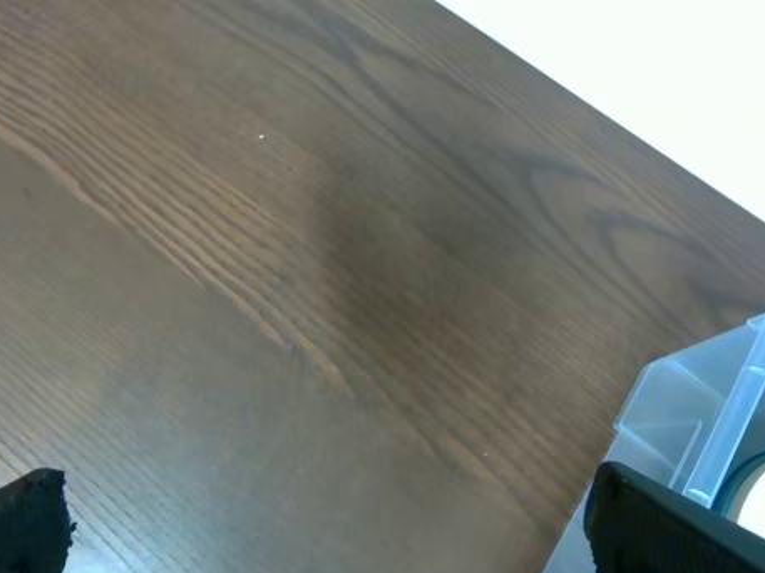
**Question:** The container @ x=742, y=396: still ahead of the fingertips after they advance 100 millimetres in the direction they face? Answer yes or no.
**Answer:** yes

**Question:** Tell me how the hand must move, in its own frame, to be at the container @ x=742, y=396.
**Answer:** 22.9 centimetres right, 9.9 centimetres down and 16.7 centimetres forward

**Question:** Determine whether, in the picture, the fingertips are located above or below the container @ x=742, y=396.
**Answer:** below

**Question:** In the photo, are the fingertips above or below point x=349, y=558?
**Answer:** above

